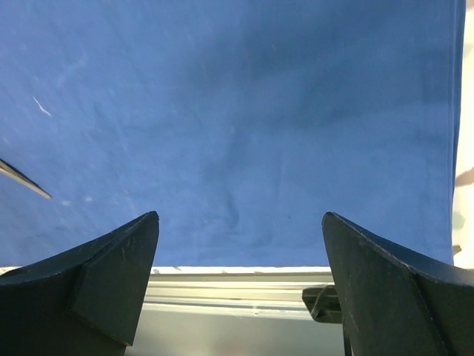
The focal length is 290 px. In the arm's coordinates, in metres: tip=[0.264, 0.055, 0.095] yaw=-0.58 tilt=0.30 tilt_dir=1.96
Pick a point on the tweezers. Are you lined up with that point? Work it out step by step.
Tweezers: pixel (7, 170)
Where the gripper would land: (268, 135)
Gap right in the image ≈ -0.285 m
Gap up in the image ≈ -0.083 m
Image right, in the arm's axes = (cos(yaw), sin(yaw)) = (cos(-0.58), sin(-0.58)) = (0.836, -0.548)
Image up, in the arm's axes = (-sin(yaw), cos(yaw)) = (0.548, 0.836)
Move = gap right × image right + gap up × image up = -0.285 × (0.836, -0.548) + (-0.083) × (0.548, 0.836) = (-0.284, 0.087) m
Target = tip + move = (0.264, 0.055) + (-0.284, 0.087) = (-0.020, 0.142) m
Length of the move = √((-0.284)² + 0.087²) = 0.297 m
Lined up (within 0.02 m)? 0.297 ≥ 0.02, so no
